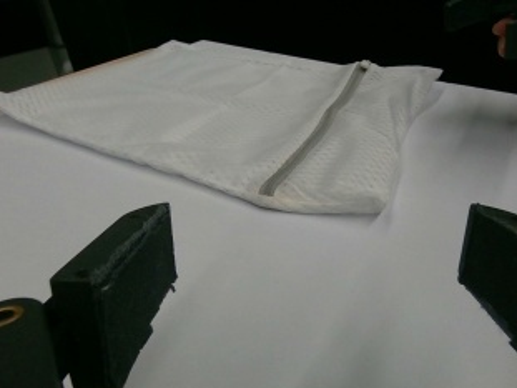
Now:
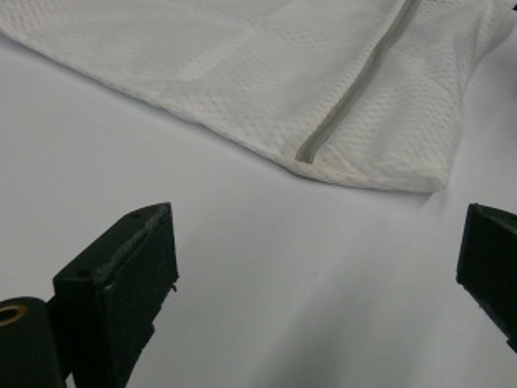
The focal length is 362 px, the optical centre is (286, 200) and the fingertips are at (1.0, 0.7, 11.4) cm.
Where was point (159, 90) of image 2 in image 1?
[143, 150]
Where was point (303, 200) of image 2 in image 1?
[266, 226]
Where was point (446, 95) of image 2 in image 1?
[384, 139]
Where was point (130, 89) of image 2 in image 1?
[118, 151]
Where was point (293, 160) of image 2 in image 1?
[257, 194]
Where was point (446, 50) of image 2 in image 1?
[382, 107]
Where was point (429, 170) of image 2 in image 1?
[373, 194]
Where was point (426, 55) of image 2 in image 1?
[367, 112]
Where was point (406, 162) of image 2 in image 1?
[351, 187]
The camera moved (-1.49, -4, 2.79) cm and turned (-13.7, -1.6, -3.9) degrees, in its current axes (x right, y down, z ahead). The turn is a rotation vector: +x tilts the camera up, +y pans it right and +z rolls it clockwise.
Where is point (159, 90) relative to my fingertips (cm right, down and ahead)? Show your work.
Match in image 1: (143, 150)
Lens distortion: small
Without the rotation = (143, 150) rotated by (13.7, 1.6, 3.9) degrees = (152, 48)
Disparity in y = 48 - 90 = -42 px
Pixels from centre = 48 - 200 = -152 px
Depth = (focal length * move down - pixels from centre * move ahead) / disparity = (362 * (-4) - (-152) * 2.79) / (-42) = (-1448 - (-424.08)) / (-42) = -1023.92 / (-42) = 24.4 cm
Right of the camera = (x - centre x) * depth / focal length = (159 - 286) * 24.4 / 362 = -8.6 cm
Down from the camera = (y - centre y) * depth / focal length = (90 - 200) * 24.4 / 362 = -7.4 cm
Offset = (right, down, depth) - fingertips = (-8.6, -7.4, 24.4) - (1.0, 0.7, 11.4) = (-9.6, -8.1, 13.0) cm
Would closing now pinch that exact spot? no
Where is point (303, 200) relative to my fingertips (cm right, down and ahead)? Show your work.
Match in image 1: (266, 226)
Lens distortion: small
Without the rotation = (266, 226) rotated by (13.7, 1.6, 3.9) degrees = (277, 138)
Disparity in y = 138 - 200 = -62 px
Pixels from centre = 138 - 200 = -62 px
Depth = (focal length * move down - pixels from centre * move ahead) / disparity = (362 * (-4) - (-62) * 2.79) / (-62) = (-1448 - (-172.98)) / (-62) = -1275.02 / (-62) = 20.6 cm
Right of the camera = (x - centre x) * depth / focal length = (303 - 286) * 20.6 / 362 = 1.0 cm
Down from the camera = (y - centre y) * depth / focal length = (200 - 200) * 20.6 / 362 = 0.0 cm
Offset = (right, down, depth) - fingertips = (1.0, 0.0, 20.6) - (1.0, 0.7, 11.4) = (0.0, -0.7, 9.2) cm
Would closing now pinch that exact spot? no
